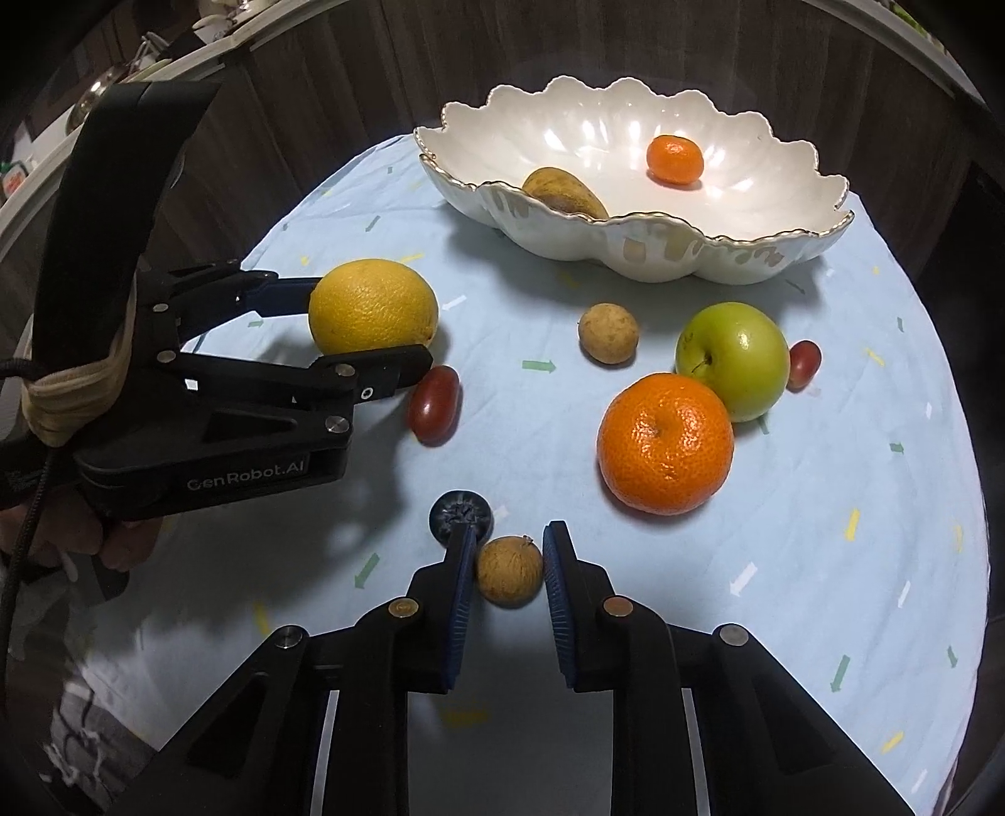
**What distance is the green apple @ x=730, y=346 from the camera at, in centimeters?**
Its depth is about 11.8 cm.

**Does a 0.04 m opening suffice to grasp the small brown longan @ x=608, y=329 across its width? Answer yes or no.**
Yes

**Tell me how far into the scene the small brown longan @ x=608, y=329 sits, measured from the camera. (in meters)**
Its depth is about 0.151 m.

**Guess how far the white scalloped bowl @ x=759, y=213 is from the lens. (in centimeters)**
About 20.1 cm from the camera.

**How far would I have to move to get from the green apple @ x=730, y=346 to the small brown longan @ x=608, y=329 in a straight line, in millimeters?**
My estimate is 51 mm.

